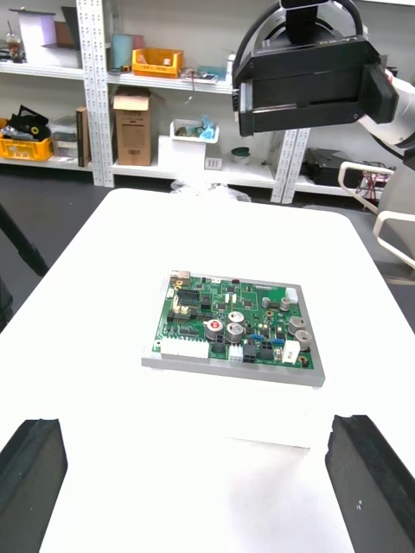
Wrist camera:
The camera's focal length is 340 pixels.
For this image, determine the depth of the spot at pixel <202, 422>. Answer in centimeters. 46.5 cm
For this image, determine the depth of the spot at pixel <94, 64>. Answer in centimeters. 207.5 cm
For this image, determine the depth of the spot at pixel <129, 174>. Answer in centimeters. 244.2 cm
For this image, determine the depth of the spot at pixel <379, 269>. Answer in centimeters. 127.6 cm
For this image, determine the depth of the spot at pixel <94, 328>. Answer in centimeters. 58.4 cm
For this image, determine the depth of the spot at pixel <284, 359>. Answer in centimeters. 36.5 cm
